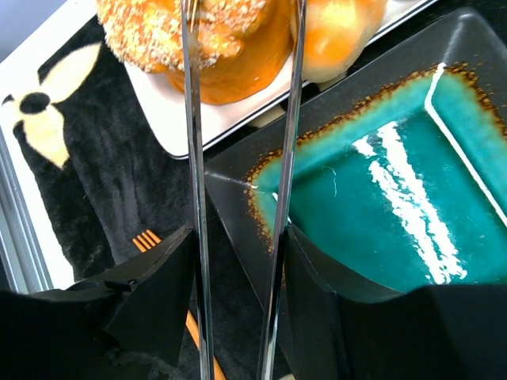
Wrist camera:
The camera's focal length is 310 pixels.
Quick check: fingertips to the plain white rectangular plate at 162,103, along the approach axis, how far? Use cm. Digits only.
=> 13
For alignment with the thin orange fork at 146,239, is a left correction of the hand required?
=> yes
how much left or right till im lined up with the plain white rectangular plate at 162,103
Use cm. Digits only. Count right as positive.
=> -7
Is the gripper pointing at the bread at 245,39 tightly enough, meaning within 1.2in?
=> no
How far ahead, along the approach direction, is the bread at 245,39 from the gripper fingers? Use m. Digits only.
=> 0.10
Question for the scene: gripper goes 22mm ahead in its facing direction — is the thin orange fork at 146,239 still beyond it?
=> yes
